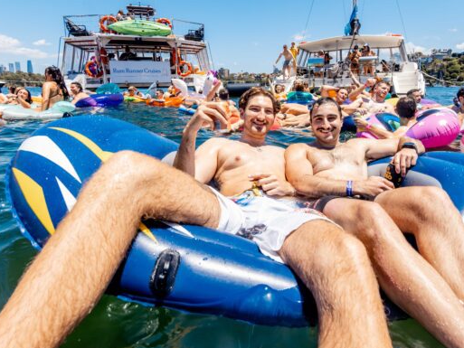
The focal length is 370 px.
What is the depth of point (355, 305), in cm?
91.5
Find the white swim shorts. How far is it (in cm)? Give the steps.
Location: (263, 219)
Edges: (220, 213), (333, 223)
Size in the image = √((333 − 220)² + (223 − 213)²) = 113 px
Actual size ≈ 38.5 cm
Distance from the camera = focal length × actual size ÷ size in the image = 370 × 38.5 ÷ 113 = 126.1 cm
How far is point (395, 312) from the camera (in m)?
1.068
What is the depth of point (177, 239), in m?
1.120
